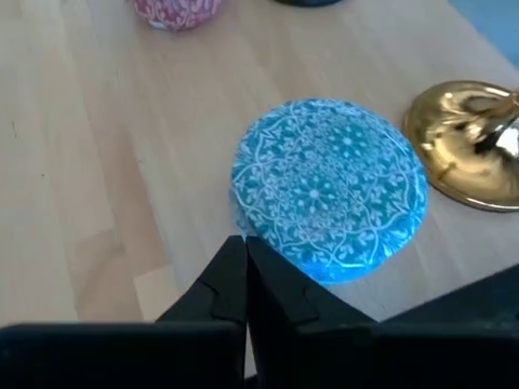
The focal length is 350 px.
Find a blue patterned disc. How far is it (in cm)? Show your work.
Pixel: (329, 183)
Endpoints: (268, 113), (390, 255)
Size in pixels = √((390 − 268)² + (255 − 113)²) = 187 px
True size ≈ 5.9 cm
Depth = focal length × true size / size in pixels = 350 × 5.9 / 187 = 11.0 cm
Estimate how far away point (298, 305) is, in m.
0.07
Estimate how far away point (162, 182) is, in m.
0.16
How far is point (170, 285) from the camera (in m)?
0.28
